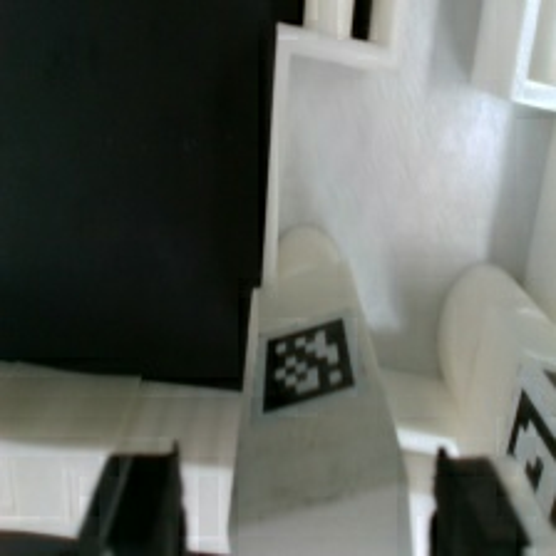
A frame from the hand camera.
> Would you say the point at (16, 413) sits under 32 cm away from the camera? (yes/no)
yes
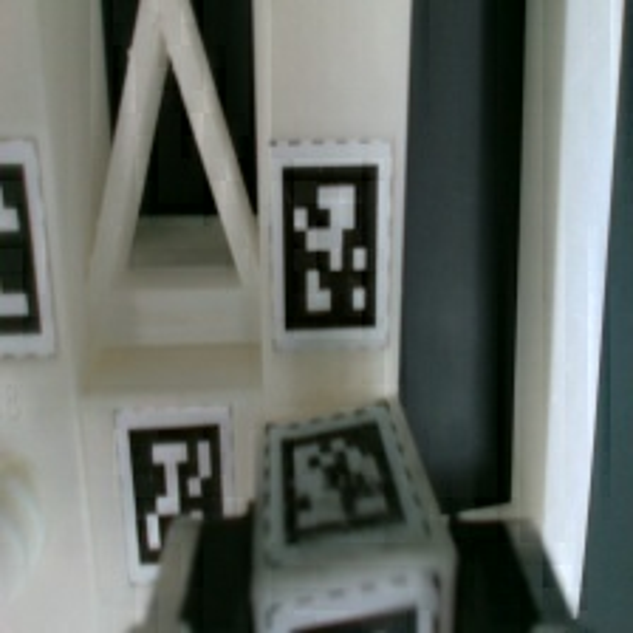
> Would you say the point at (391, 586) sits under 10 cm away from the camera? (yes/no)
yes
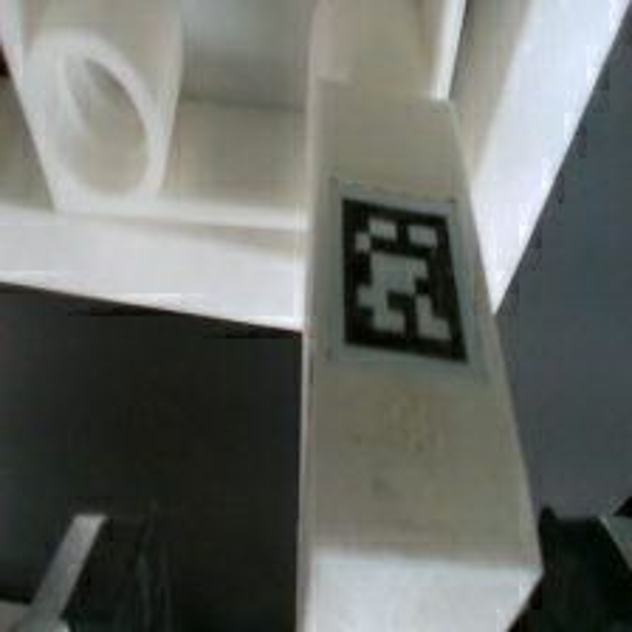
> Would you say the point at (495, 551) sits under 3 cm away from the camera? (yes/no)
no
